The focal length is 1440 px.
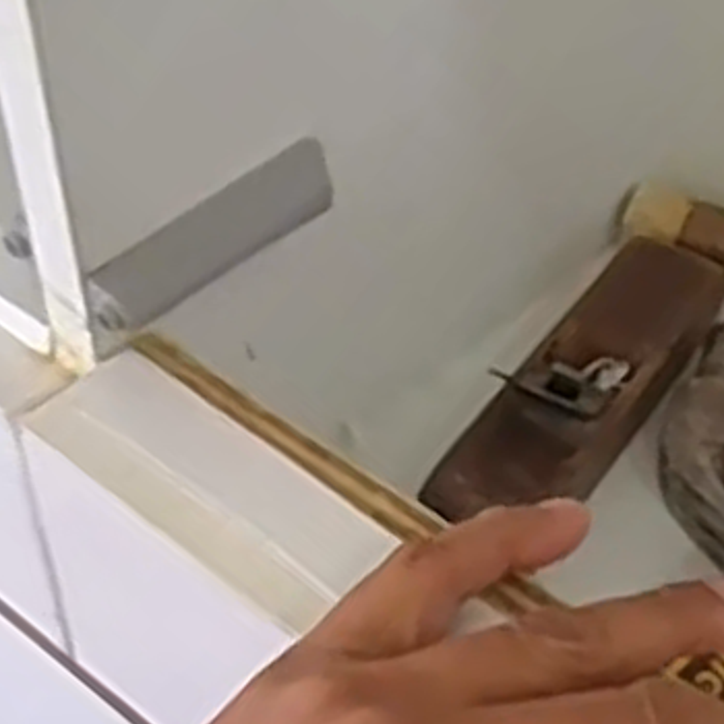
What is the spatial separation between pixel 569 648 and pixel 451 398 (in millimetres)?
236

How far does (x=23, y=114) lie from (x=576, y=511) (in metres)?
0.151

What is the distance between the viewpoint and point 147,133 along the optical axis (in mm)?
359

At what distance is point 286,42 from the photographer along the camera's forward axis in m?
0.390

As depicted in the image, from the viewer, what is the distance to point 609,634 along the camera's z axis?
28.6 cm

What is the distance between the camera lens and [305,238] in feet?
1.411

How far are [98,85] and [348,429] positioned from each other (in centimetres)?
16.9

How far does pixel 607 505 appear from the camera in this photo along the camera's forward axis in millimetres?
469

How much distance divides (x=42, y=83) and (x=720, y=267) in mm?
280

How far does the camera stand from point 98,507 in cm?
40.7

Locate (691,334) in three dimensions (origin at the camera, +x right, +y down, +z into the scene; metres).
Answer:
(0.116, -0.010, 0.502)

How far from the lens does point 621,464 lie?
478 millimetres

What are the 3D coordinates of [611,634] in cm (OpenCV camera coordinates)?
(5.0, 5.5, 28.6)

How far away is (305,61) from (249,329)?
77 mm

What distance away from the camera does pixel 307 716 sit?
10.39 inches

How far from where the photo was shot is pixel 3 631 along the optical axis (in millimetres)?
912

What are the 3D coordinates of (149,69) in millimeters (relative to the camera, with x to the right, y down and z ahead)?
(-50, -69, 353)

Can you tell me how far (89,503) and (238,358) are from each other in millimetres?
58
